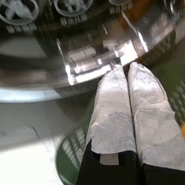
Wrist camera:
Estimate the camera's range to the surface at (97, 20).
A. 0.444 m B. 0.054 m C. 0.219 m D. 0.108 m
A
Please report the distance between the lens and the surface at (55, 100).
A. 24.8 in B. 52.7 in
A
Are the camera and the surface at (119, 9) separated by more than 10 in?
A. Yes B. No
A
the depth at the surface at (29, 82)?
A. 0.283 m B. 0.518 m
B
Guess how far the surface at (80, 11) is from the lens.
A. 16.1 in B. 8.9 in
A
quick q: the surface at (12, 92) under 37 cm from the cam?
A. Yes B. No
B
